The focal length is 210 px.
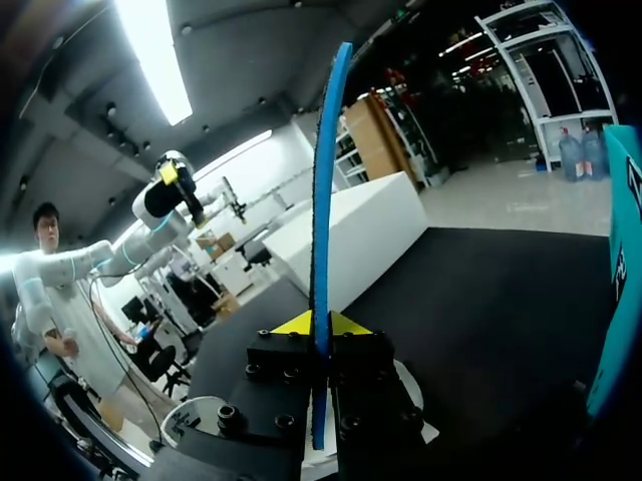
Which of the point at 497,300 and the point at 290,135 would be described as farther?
the point at 290,135

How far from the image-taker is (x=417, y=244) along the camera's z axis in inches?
16.64

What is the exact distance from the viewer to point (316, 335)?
9.1cm

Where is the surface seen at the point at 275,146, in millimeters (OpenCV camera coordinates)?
(-1115, -2113, 4612)

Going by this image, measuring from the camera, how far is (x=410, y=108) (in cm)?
263.8

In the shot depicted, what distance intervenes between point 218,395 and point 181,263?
175.06 inches

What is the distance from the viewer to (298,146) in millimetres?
4773

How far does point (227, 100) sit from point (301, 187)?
8.489 ft

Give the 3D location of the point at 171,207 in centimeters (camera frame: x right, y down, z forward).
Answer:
(-30.0, -5.7, 34.1)

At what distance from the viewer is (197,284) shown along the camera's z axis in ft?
12.34

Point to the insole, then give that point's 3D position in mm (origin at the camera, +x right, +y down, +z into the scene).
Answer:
[323,200], at (0, -15, 87)

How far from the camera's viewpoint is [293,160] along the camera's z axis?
474.3 centimetres

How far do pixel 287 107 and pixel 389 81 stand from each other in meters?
2.96

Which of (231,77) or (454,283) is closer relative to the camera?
(454,283)

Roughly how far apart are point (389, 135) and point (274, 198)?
241.7cm

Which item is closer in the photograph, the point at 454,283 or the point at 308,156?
the point at 454,283

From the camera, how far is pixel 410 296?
0.999 ft

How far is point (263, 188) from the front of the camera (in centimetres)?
456.9
